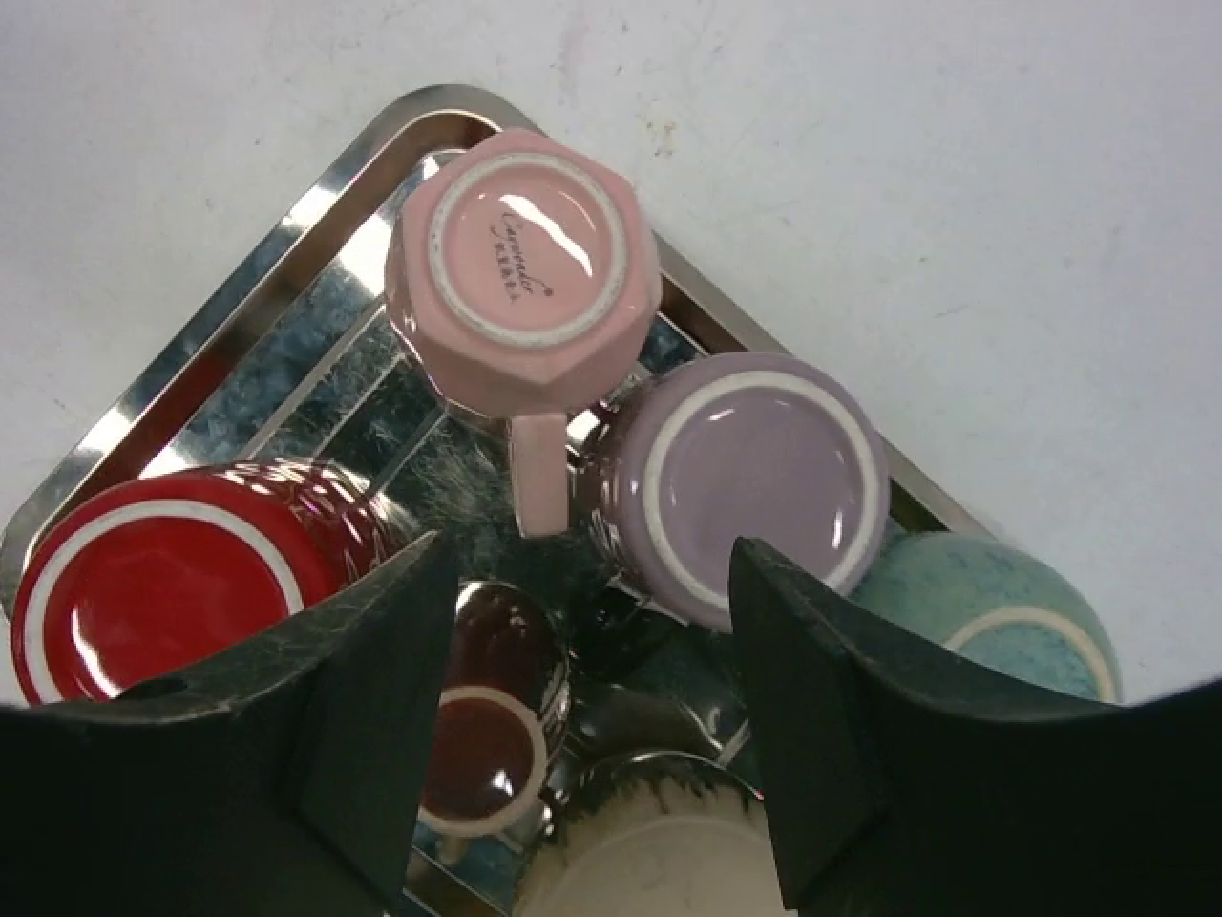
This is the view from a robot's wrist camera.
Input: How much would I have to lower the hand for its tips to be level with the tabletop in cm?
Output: 14.4 cm.
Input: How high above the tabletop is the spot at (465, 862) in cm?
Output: 0.0 cm.
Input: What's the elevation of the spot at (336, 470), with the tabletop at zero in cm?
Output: 0.0 cm.
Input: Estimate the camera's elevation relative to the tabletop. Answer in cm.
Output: 29.3 cm.
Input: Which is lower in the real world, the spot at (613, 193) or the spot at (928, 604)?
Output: The spot at (928, 604).
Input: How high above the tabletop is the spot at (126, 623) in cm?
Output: 8.5 cm.
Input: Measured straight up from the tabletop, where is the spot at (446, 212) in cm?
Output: 11.3 cm.
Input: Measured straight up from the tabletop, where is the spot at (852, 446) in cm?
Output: 8.7 cm.
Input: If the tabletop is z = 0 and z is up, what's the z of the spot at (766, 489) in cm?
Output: 8.5 cm.
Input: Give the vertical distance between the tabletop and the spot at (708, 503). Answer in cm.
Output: 8.7 cm.
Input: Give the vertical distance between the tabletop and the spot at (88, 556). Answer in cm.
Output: 8.7 cm.
